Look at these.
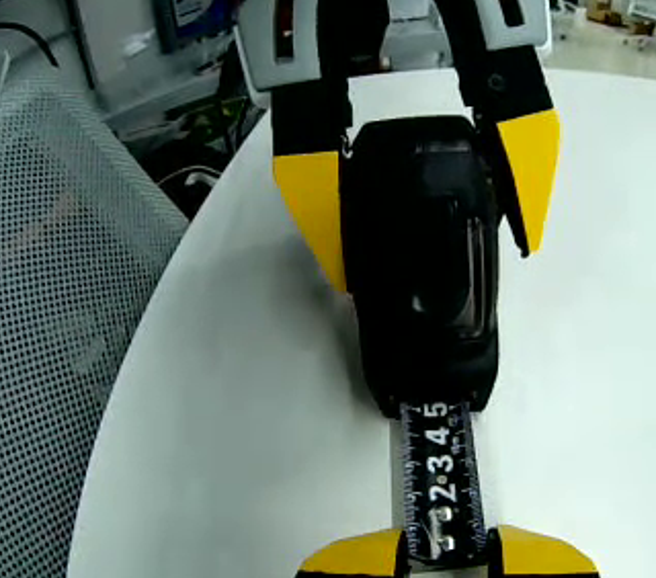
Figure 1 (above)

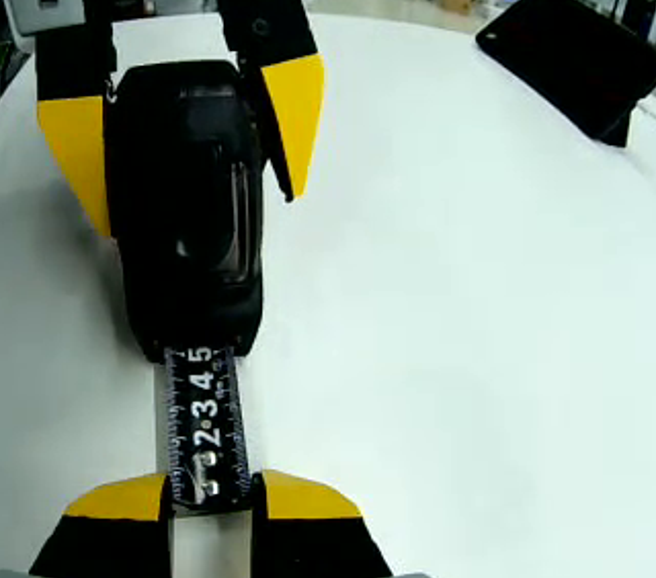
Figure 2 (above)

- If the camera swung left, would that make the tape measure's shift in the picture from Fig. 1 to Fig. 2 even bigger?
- No
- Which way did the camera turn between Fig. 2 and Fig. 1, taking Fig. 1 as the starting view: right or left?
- Right
